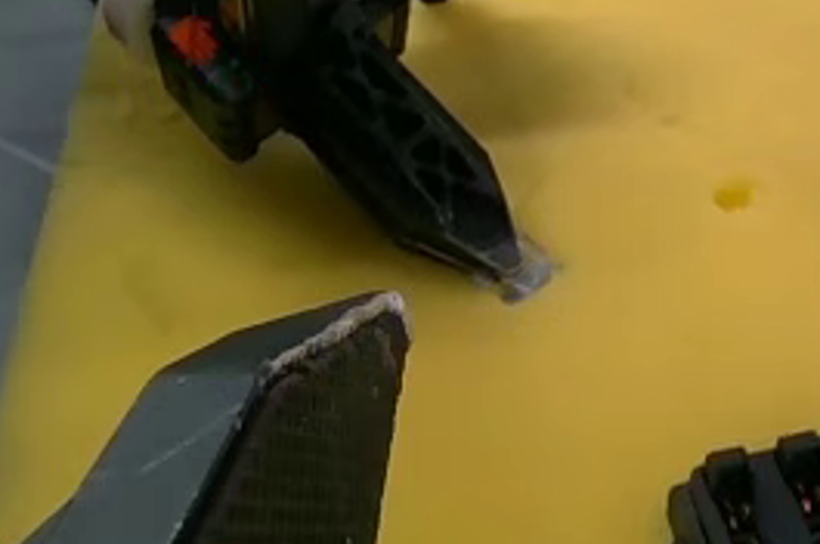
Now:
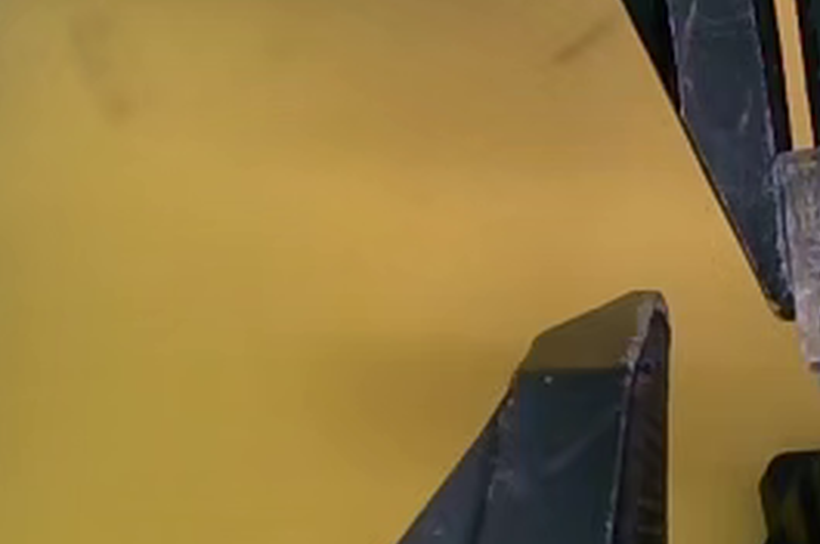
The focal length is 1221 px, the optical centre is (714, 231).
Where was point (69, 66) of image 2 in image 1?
[126, 301]
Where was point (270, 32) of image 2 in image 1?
[269, 254]
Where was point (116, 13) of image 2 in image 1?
[154, 259]
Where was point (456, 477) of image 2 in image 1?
on the gripper
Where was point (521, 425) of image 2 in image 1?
on the gripper
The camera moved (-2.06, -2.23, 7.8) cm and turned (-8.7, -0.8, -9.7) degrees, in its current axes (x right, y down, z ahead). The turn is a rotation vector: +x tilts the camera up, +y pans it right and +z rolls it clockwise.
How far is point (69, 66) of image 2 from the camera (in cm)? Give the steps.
Same point in image 1: (126, 301)
Lens distortion: small
Corrected for the turn = (126, 301) rotated by (8.7, 0.8, 9.7) degrees = (154, 17)
Shift in x = 154 − 69 = 85 px
Pixels from centre = 154 − 714 = -560 px
Depth = (focal length × move right − pixels from centre × move ahead) ÷ shift = (1221 × (-2.06) − (-560) × 7.8) ÷ 85 = (-2515.26 − (-4368)) ÷ 85 = 1852.74 ÷ 85 = 21.8 cm
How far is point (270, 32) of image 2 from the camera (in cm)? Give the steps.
Same point in image 1: (269, 254)
Lens distortion: small
Corrected for the turn = (269, 254) rotated by (8.7, 0.8, 9.7) degrees = (301, -6)
Shift in y = -6 − 32 = -38 px
Pixels from centre = -6 − 231 = -237 px
Depth = (focal length × move down − pixels from centre × move ahead) ÷ shift = (1221 × (-2.23) − (-237) × 7.8) ÷ (-38) = (-2722.83 − (-1848.6)) ÷ (-38) = -874.23 ÷ (-38) = 23.0 cm
